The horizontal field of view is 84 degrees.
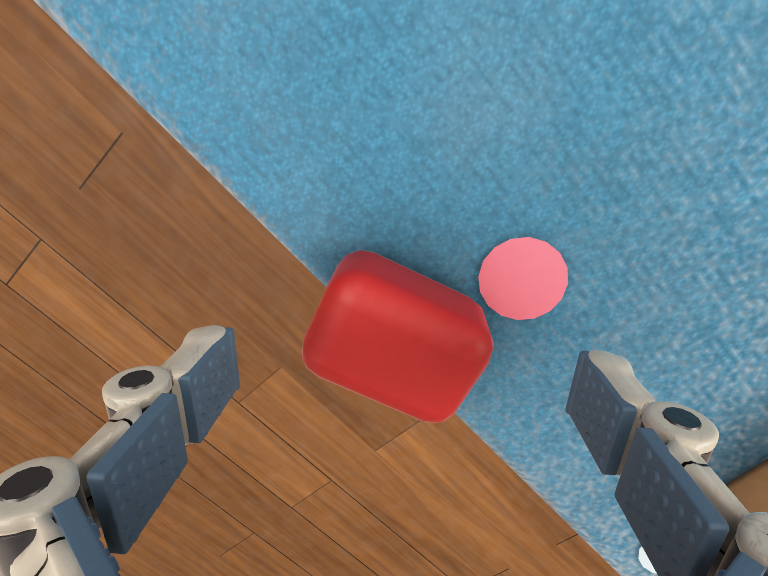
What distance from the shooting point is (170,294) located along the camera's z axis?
3.531 ft

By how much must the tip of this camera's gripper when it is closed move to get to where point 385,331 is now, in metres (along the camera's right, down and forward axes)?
(-0.005, -0.010, 0.018)

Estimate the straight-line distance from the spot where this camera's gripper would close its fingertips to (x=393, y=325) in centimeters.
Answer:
2.1

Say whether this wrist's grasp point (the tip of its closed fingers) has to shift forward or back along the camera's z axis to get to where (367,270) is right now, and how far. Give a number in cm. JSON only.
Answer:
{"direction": "forward", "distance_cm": 2.2}

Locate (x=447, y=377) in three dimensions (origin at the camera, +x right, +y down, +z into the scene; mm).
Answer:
(24, 34, 161)

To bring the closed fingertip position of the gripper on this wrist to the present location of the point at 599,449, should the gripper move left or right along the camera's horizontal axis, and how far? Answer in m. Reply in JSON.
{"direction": "right", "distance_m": 0.052}

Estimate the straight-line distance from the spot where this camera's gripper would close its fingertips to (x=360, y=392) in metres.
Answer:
0.038

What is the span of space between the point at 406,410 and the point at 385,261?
0.060m

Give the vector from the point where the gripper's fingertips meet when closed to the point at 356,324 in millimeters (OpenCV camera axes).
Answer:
(-16, -12, 17)

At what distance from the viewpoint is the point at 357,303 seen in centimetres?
15.3

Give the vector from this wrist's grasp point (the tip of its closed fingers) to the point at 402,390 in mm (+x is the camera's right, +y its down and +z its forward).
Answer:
(1, 14, 27)

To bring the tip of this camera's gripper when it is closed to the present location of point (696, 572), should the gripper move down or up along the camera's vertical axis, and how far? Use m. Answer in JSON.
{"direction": "down", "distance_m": 0.028}

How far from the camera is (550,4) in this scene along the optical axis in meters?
0.152

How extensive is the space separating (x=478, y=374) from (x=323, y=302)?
6.5 centimetres

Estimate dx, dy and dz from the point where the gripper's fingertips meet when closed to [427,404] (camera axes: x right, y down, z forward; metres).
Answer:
(0.011, 0.020, 0.029)

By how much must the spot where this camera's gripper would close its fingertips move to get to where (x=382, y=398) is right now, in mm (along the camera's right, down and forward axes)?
(-6, 18, 31)

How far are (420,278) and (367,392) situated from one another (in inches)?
1.99

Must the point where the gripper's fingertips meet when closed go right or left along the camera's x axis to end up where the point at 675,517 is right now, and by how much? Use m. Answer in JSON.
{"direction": "right", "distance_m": 0.052}

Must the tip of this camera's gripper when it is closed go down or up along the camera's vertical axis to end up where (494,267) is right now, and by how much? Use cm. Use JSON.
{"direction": "up", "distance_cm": 3.4}

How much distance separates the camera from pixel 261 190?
184mm
